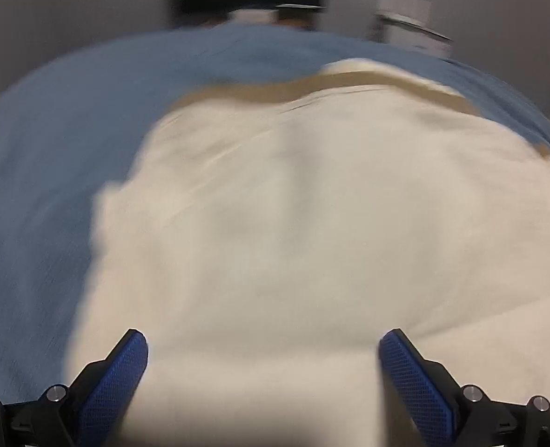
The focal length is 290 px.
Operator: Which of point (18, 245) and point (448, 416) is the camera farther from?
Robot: point (18, 245)
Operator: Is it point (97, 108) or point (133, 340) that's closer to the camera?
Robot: point (133, 340)
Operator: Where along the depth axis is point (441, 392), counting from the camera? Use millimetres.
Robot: 66
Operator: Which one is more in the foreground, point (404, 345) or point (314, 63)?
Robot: point (404, 345)
